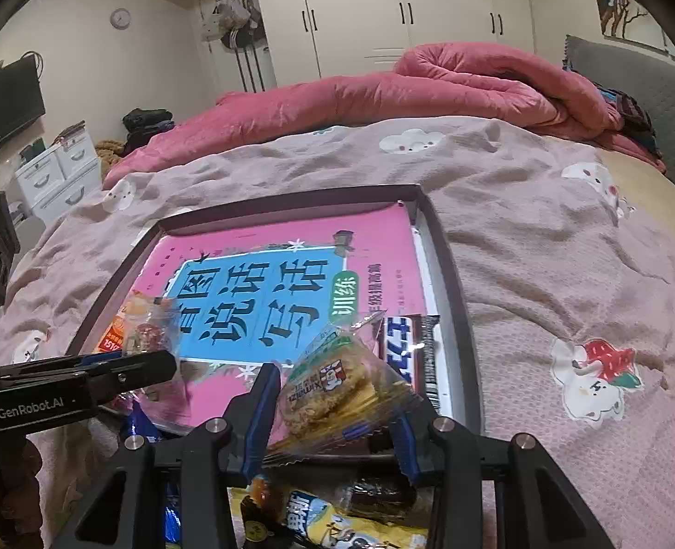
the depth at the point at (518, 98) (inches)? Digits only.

20.5

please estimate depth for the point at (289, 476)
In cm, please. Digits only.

11.1

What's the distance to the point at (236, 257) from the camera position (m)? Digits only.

0.254

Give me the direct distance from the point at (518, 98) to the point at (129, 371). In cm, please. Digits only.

87.0

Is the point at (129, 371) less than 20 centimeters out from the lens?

yes

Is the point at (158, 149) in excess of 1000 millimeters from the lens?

no

